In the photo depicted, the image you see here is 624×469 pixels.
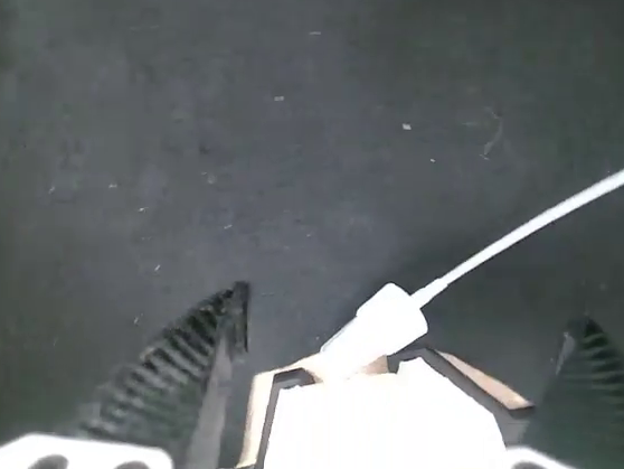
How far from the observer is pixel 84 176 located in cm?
19.1

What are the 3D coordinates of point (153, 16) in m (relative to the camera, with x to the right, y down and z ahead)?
(-0.052, -0.072, 0.164)

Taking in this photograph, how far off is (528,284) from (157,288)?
151mm

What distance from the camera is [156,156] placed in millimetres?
186

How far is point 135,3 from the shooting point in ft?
0.53

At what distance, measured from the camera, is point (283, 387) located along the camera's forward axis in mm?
222

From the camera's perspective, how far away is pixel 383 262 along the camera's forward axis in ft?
0.66

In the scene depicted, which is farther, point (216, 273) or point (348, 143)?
point (216, 273)

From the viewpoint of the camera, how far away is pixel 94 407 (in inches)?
3.42

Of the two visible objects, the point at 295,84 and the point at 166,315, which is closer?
the point at 295,84

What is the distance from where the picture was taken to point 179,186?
0.626 feet

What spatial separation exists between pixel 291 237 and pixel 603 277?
0.12 m

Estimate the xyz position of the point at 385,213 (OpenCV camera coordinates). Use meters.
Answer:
(0.028, -0.008, 0.192)

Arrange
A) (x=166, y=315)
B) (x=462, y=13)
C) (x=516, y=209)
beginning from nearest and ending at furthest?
(x=462, y=13) → (x=516, y=209) → (x=166, y=315)

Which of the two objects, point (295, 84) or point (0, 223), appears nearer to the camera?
point (295, 84)

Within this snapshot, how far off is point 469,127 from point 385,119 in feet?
0.10

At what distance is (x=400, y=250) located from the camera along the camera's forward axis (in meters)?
0.20

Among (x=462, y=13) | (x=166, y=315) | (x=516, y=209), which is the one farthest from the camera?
(x=166, y=315)

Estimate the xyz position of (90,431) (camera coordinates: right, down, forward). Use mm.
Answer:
(-36, 32, 83)

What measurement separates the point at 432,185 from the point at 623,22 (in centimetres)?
7.7

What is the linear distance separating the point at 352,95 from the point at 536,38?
6.0 centimetres

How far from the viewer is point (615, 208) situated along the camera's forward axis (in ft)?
0.62
